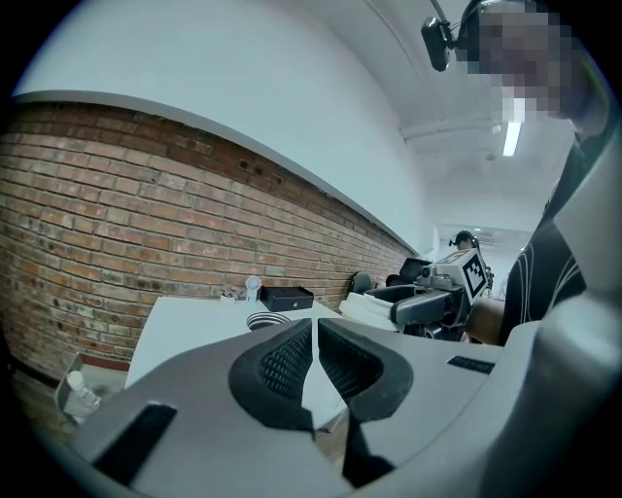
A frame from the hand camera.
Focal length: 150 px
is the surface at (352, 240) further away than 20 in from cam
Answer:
Yes.
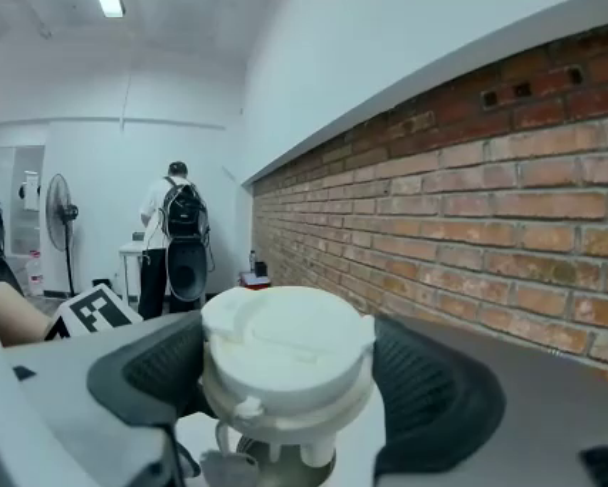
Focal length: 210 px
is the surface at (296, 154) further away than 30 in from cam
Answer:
Yes.
